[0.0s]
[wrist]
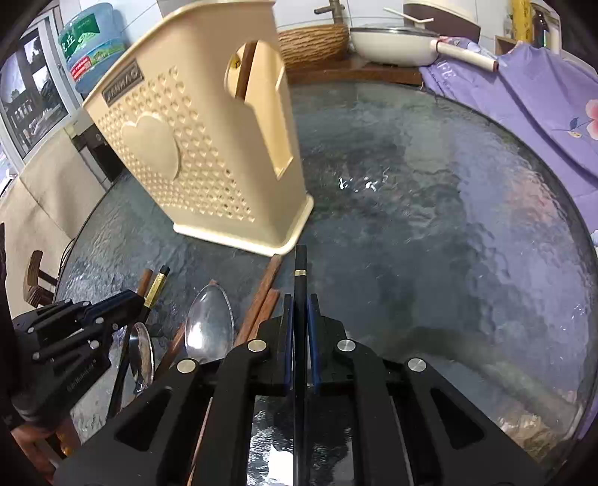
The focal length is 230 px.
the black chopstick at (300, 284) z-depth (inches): 5
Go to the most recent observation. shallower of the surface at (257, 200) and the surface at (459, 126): surface at (257, 200)
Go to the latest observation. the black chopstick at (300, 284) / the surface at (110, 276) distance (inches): 9
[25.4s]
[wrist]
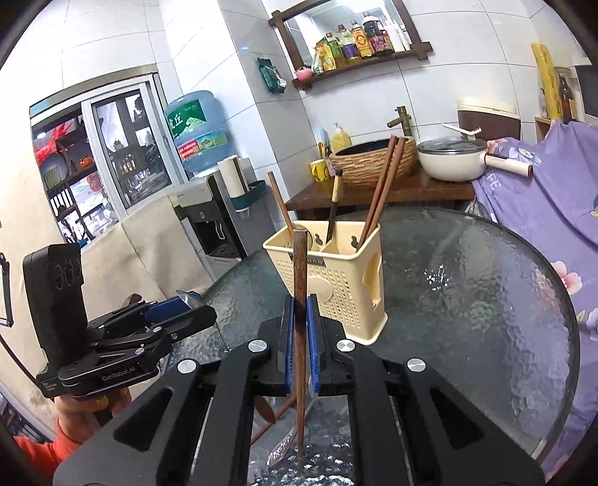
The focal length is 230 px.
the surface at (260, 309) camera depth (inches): 17
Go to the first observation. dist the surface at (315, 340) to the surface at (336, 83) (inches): 20
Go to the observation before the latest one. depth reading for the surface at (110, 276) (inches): 8
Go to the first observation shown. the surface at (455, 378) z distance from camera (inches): 4
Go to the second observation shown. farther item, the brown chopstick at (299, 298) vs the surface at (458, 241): surface at (458, 241)
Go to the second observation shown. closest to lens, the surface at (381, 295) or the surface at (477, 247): surface at (381, 295)
